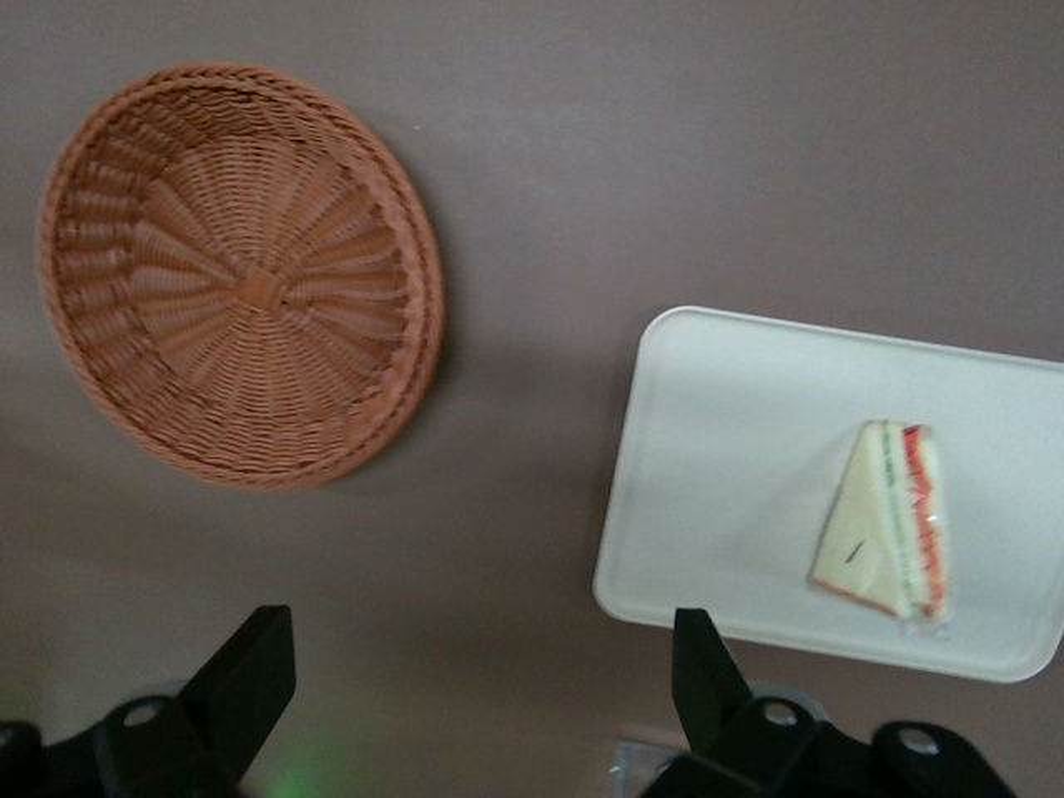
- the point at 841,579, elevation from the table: 1.8 inches
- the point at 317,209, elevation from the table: 0.6 inches
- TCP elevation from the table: 13.7 inches
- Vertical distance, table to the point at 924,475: 1.4 inches
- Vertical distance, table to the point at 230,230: 0.6 inches
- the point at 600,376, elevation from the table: 0.0 inches
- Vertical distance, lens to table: 19.3 inches
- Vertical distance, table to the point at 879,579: 3.0 inches
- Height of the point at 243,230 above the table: 0.6 inches
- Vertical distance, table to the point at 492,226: 0.0 inches
